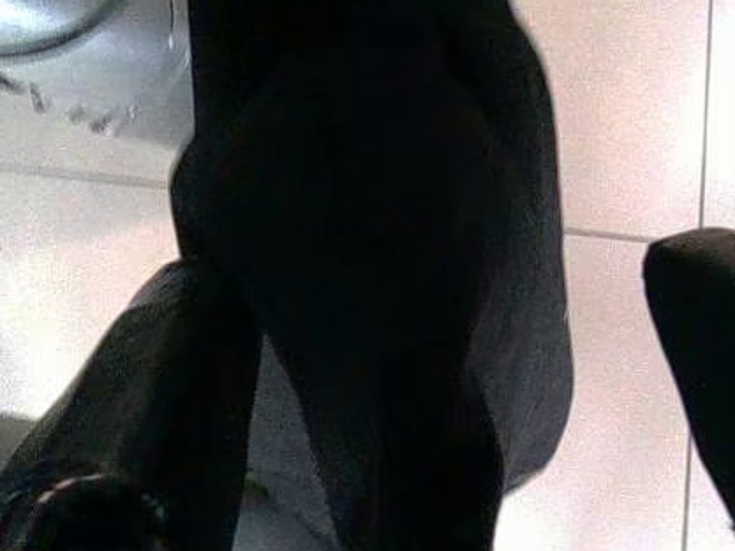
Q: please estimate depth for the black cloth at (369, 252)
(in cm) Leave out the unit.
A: 8.9
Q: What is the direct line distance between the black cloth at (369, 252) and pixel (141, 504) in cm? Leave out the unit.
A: 4.1
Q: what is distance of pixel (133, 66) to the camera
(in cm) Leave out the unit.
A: 31.2
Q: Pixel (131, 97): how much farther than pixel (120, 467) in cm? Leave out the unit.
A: 26.6
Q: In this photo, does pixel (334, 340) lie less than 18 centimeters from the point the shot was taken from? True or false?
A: True
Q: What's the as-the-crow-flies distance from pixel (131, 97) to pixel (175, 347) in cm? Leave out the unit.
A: 28.0
